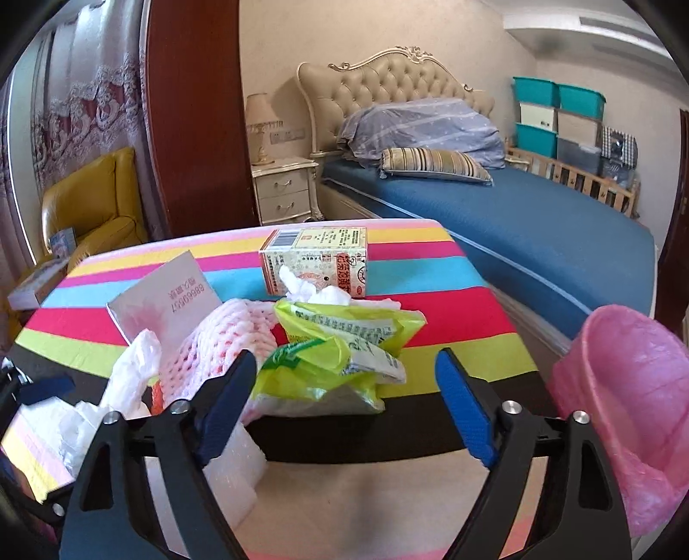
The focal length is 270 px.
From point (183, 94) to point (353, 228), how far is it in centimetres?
64.2

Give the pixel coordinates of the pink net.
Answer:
(233, 336)

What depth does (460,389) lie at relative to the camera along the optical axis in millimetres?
85

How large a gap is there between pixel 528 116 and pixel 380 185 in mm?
2653

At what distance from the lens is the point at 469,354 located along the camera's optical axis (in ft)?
0.618

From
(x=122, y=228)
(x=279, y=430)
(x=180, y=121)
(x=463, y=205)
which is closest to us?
(x=279, y=430)

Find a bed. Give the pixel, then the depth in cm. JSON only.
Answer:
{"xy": [495, 216], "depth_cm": 77.5}

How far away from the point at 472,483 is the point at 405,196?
1.075 metres

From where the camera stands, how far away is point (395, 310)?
0.471 ft

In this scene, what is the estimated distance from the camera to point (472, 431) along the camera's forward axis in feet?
0.234

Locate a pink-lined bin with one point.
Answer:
(633,401)

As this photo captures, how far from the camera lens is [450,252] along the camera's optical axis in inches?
12.40

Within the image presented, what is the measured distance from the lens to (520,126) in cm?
226.4

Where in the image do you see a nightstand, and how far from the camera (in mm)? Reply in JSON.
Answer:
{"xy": [284, 190], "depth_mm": 1518}

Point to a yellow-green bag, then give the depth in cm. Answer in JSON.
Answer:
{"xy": [332, 358], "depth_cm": 10.9}

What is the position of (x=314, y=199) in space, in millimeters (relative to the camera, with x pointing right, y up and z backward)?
(-210, 553, -1642)

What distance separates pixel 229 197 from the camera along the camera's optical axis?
0.665m

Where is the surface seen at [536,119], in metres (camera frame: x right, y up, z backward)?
(2.191, 1.914, -2.022)

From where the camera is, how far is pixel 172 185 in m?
0.573

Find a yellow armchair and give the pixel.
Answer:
[91, 207]

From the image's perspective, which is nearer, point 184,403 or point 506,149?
point 184,403

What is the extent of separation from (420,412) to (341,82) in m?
2.042
